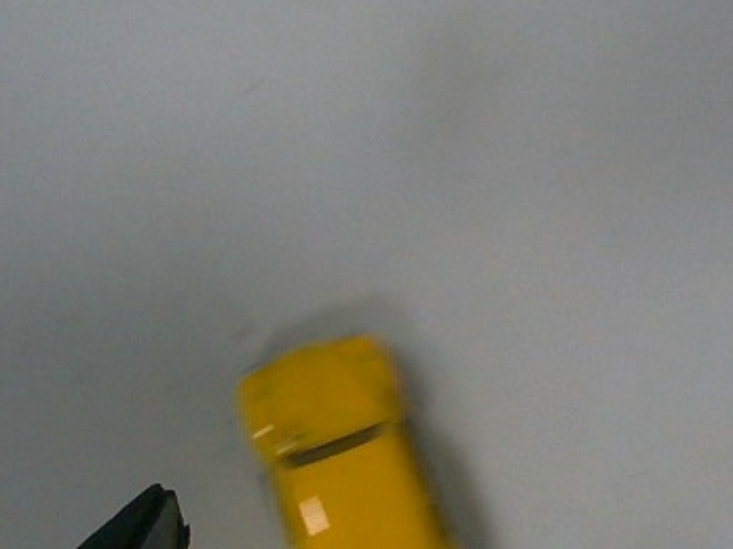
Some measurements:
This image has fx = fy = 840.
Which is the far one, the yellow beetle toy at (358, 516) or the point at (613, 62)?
point at (613, 62)
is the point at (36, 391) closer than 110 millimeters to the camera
No
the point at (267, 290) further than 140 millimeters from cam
Yes
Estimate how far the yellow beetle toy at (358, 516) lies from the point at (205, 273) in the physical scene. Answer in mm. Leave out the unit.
99
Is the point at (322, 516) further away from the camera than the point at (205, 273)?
No
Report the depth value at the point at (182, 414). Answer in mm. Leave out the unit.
267
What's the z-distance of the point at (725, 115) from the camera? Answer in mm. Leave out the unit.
310
